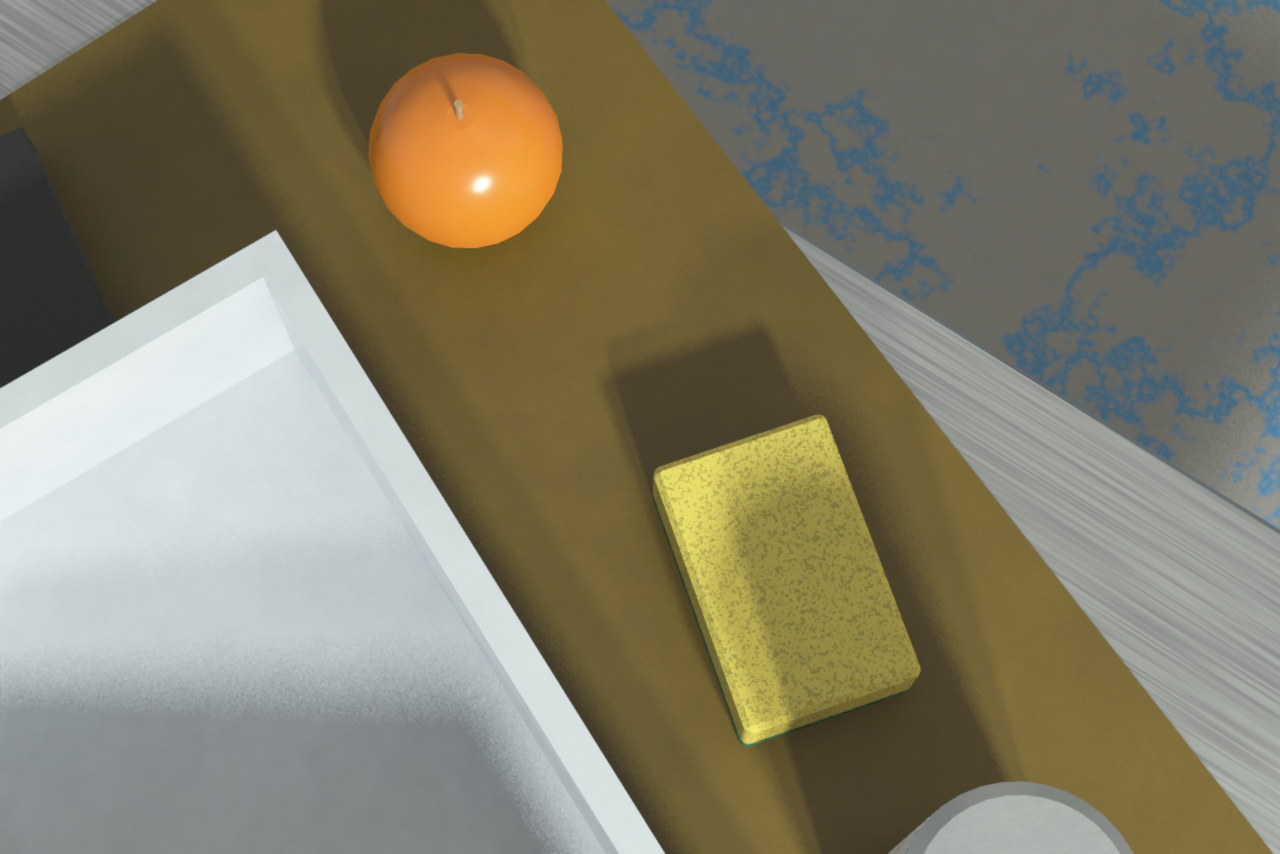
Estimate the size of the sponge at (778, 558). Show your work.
Actual size ≈ 8.9 cm
Edges: (736, 441), (834, 716)
Apparent size = sqrt((834 - 736)^2 + (716 - 441)^2) = 292 px
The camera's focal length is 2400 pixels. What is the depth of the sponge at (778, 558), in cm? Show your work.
Depth = focal length * actual size / apparent size = 2400 * 8.9 / 292 = 73.2 cm
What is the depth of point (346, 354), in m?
0.704
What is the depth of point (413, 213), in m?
0.754
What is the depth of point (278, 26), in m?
0.813
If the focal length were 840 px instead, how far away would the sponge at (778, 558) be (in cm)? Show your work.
Depth = focal length * actual size / apparent size = 840 * 8.9 / 292 = 25.6 cm
